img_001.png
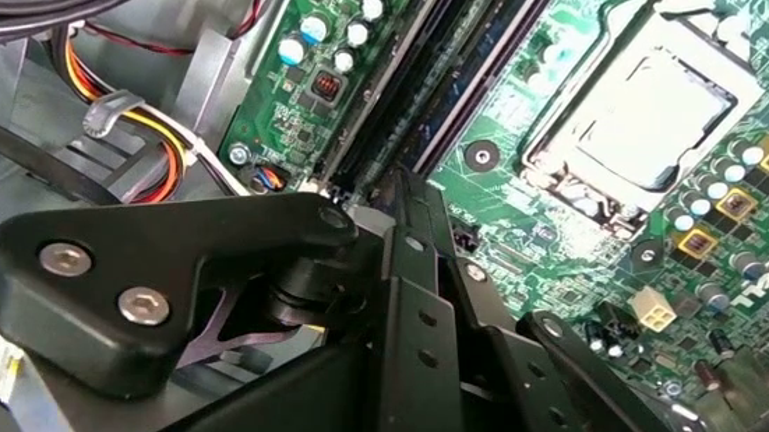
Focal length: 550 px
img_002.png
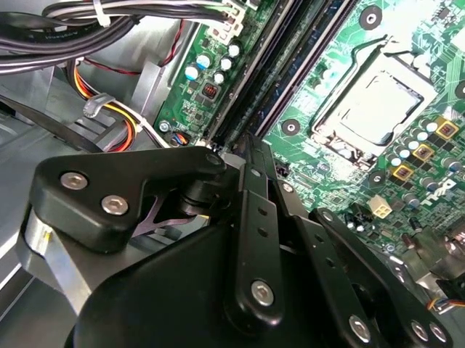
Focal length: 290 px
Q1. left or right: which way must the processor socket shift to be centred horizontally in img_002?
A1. left

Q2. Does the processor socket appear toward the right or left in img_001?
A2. right

